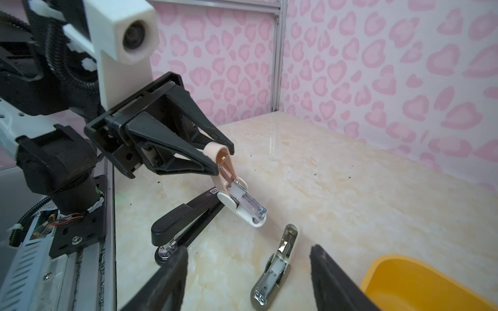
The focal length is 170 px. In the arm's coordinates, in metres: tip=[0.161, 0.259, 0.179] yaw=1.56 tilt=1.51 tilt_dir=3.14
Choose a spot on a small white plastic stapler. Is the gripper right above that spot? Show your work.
Small white plastic stapler: at (244, 205)
Spot straight below the gripper: below the image
Gap right in the image ≈ -0.004 m
Gap up in the image ≈ 0.086 m
Image right, in the arm's axes = (cos(yaw), sin(yaw)) = (cos(1.56), sin(1.56)) = (0.011, 1.000)
Image up, in the arm's axes = (-sin(yaw), cos(yaw)) = (-1.000, 0.011)
Move = gap right · image right + gap up · image up = -0.004 · (0.011, 1.000) + 0.086 · (-1.000, 0.011) = (-0.086, -0.003) m
Target = tip + move = (0.161, 0.259) + (-0.086, -0.003) = (0.075, 0.256) m
Length of the move = √((-0.086)² + (-0.003)²) = 0.086 m
Lined up (within 0.02 m)? 0.086 ≥ 0.02, so no
